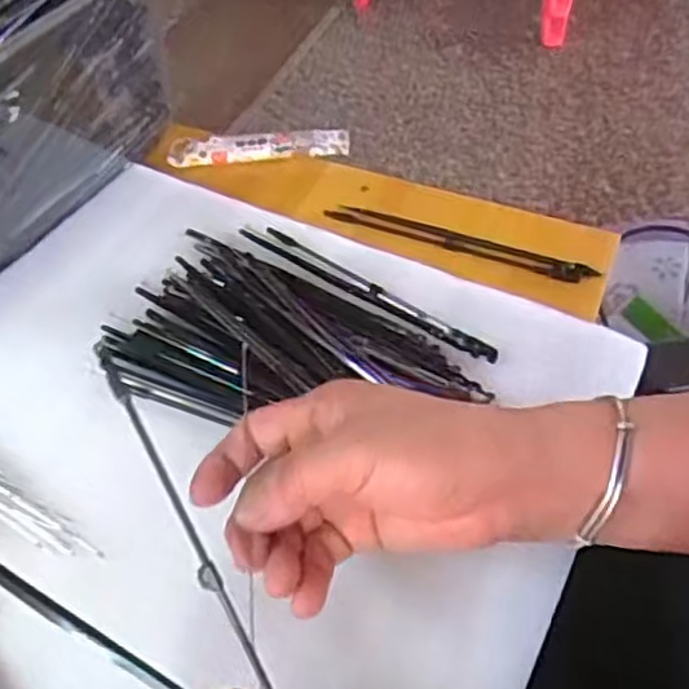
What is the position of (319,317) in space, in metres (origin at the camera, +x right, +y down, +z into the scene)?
(-0.014, -0.016, 0.460)

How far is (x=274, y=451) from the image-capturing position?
35.5 cm

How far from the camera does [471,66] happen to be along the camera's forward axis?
1.534 m

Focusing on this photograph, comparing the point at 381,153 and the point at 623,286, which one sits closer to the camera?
the point at 623,286

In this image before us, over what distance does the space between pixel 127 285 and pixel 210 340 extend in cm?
8.0

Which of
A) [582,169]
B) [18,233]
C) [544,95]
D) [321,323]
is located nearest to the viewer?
[321,323]

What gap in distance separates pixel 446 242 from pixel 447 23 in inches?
48.92

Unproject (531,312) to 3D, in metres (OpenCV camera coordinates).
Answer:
(0.110, -0.019, 0.469)

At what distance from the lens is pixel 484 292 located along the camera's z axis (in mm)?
481

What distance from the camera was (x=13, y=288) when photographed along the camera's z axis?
500 mm

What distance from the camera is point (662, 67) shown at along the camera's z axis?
1482 mm

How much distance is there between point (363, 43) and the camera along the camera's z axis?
1.627 m

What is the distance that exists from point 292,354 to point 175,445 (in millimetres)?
78

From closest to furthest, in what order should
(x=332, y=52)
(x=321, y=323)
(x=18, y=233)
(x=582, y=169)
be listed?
1. (x=321, y=323)
2. (x=18, y=233)
3. (x=582, y=169)
4. (x=332, y=52)

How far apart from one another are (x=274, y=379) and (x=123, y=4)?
0.279m

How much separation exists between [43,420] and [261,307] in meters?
0.133

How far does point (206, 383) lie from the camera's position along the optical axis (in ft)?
1.446

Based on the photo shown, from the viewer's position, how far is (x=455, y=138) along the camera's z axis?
136.7cm

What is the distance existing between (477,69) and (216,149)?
108.8 cm

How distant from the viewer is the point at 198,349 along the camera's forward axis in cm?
45.5

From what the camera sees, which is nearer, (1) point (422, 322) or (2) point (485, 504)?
(2) point (485, 504)

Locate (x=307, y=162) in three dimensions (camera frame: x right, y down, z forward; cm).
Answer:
(-2.8, -13.4, 58.0)

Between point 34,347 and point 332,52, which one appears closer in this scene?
point 34,347
